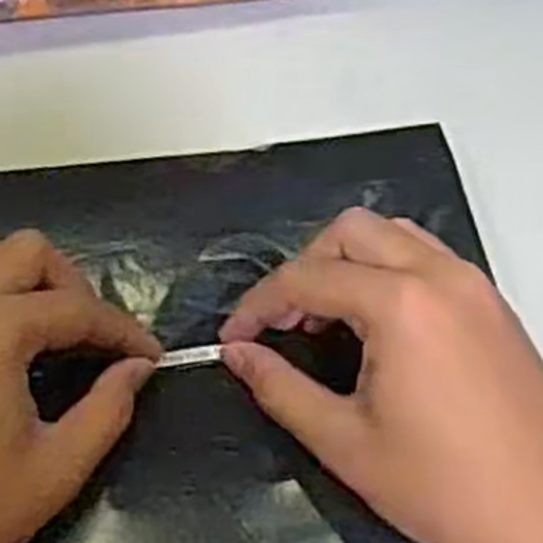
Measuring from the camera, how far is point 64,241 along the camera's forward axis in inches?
17.13

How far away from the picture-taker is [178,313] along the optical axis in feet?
1.395

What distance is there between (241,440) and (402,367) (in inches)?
3.27

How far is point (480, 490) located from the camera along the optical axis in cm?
34.1

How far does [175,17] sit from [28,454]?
0.957 feet

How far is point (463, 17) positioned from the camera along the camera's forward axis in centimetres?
57.2

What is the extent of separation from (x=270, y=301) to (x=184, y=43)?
0.218 metres

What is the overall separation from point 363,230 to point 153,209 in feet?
0.338

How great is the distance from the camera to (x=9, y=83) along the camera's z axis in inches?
21.16

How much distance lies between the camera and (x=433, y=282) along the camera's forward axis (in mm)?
362

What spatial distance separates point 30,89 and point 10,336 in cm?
23.3

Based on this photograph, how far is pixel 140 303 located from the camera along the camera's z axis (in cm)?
42.5

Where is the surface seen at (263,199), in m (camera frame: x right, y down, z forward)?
(-0.004, -0.032, 0.458)

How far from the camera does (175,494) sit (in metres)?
0.391

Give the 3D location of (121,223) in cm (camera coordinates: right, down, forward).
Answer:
(-6.5, -2.1, 44.7)

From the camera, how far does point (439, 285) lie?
0.361 meters

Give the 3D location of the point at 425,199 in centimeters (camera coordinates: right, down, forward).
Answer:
(6.6, -3.2, 46.4)

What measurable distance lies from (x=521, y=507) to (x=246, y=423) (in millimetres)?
111
